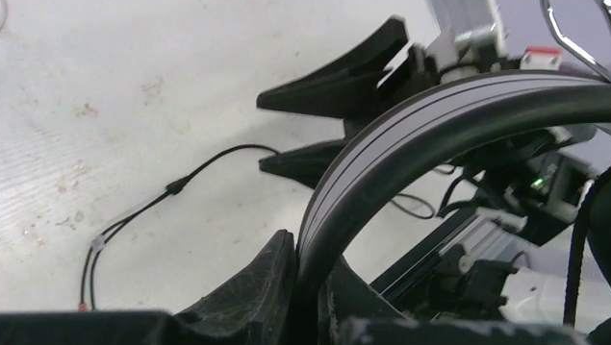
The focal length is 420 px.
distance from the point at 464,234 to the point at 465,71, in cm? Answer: I get 52.2 centimeters.
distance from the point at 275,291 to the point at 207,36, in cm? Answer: I get 47.1 centimeters.
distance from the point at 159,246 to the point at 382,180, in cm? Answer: I get 40.8 centimeters.
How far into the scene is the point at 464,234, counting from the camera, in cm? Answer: 70.9 centimeters or so.
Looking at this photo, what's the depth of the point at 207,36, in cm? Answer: Maybe 50.7 centimeters.
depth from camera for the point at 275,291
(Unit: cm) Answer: Approximately 8.9 centimeters.
